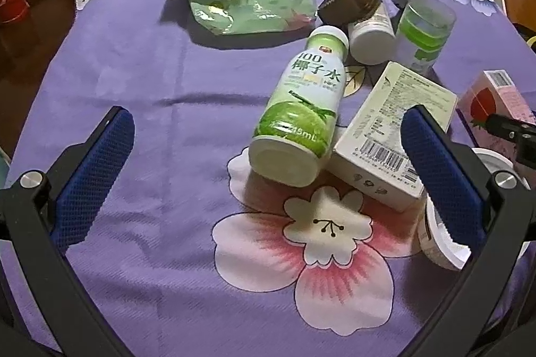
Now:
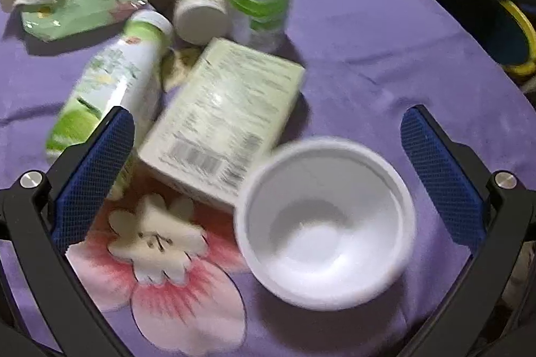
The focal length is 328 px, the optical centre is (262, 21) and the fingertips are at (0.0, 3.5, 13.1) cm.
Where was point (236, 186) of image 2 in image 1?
[414, 181]
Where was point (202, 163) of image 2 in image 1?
[388, 160]
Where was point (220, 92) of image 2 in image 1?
[398, 104]
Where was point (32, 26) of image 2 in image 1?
[204, 17]
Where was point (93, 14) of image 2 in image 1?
[269, 18]
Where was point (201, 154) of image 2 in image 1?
[388, 152]
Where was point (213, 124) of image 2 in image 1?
[395, 129]
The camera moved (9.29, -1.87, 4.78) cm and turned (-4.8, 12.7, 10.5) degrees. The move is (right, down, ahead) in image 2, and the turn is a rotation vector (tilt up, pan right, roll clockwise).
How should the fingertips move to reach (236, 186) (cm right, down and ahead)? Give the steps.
Same point in image 1: (414, 181)
Lens distortion: too large to triangulate
Depth ≈ 17.2 cm
Right of the camera ≈ -1.5 cm
Down from the camera ≈ 9.6 cm
From the fingertips = (right, down, depth) - fingertips = (-1.5, 9.6, 17.2) - (0.0, 3.5, 13.1) = (-1.5, 6.1, 4.1) cm
Would closing now pinch that exact spot? no
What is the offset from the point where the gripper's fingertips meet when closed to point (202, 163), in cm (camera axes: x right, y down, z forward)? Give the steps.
Same point in image 1: (388, 160)
Lens distortion: too large to triangulate
Depth ≈ 18.1 cm
Right of the camera ≈ -3.6 cm
Down from the camera ≈ 8.6 cm
From the fingertips = (right, down, depth) - fingertips = (-3.6, 8.6, 18.1) - (0.0, 3.5, 13.1) = (-3.6, 5.1, 5.0) cm
Would closing now pinch that exact spot? no
